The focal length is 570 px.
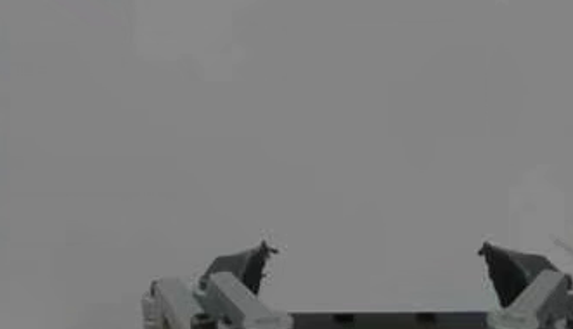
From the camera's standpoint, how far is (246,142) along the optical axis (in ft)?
2.161

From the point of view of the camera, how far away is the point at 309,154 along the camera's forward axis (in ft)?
2.119

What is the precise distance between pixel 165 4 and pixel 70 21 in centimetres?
11.9

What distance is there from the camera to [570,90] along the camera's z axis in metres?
0.574

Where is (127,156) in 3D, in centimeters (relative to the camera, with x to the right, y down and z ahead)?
(-18.5, -1.0, 69.0)

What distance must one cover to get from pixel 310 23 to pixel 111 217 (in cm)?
32.7

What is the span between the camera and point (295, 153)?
64.9 centimetres

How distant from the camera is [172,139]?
676 millimetres

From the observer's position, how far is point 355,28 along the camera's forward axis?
61.5cm

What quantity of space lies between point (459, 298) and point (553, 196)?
0.508ft

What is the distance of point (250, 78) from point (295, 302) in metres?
0.261

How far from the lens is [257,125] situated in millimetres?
654

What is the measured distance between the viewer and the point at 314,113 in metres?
0.638

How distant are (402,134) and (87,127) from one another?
0.369 metres

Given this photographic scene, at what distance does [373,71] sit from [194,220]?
0.268 meters

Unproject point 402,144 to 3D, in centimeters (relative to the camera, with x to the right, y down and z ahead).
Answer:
(12.9, -2.2, 62.2)

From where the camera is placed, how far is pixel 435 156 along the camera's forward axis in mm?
617

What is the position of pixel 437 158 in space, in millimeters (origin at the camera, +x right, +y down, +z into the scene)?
(167, -7, 617)
